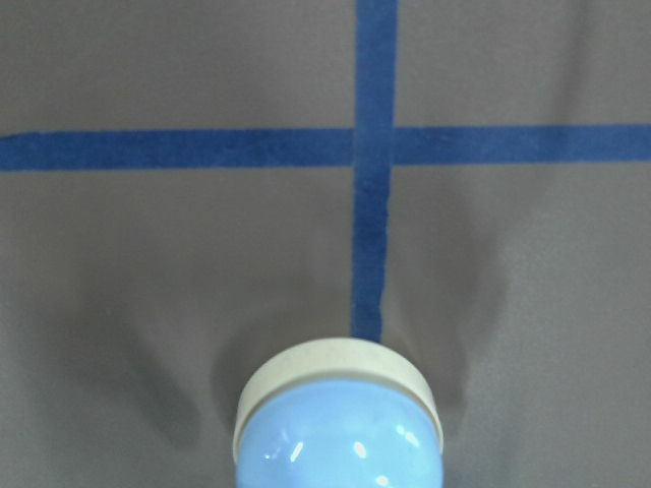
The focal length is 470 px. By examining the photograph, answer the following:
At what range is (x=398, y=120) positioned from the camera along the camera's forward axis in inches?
4.69

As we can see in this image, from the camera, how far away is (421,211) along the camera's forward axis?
5.09 inches

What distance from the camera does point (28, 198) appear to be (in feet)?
0.40

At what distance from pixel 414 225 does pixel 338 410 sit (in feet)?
0.17

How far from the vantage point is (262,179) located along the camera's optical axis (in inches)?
4.86

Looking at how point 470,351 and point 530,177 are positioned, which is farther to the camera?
point 470,351

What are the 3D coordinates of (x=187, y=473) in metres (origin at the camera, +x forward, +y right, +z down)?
(0.163, -0.048, 0.079)

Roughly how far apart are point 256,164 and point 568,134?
8.1 centimetres

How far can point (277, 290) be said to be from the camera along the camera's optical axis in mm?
137

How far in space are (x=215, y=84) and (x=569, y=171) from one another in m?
0.10

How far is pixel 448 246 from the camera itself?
0.439 feet

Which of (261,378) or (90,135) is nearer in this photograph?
(90,135)

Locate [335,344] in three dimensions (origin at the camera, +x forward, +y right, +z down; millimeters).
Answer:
(138, 3, 29)

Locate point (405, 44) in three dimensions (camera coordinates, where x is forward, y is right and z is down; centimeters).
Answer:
(11.2, 1.9, -4.8)

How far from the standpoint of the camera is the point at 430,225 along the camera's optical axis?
0.13 metres

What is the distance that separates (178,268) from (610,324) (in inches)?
5.20

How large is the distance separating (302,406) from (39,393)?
0.09m

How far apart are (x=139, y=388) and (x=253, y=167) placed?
0.08 m

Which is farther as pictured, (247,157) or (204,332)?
(204,332)

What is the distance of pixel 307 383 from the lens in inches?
5.02

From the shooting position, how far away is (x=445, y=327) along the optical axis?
14.5 cm
